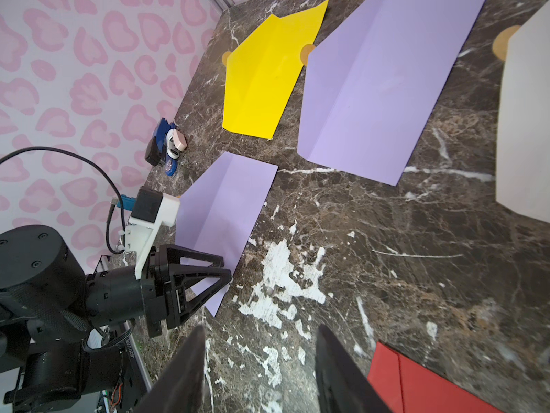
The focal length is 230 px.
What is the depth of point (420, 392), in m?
0.176
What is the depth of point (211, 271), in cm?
28.6
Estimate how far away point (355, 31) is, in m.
0.296
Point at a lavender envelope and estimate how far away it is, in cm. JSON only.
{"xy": [223, 201], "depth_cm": 38.7}
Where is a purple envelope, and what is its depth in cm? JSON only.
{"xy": [378, 67], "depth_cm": 27.5}
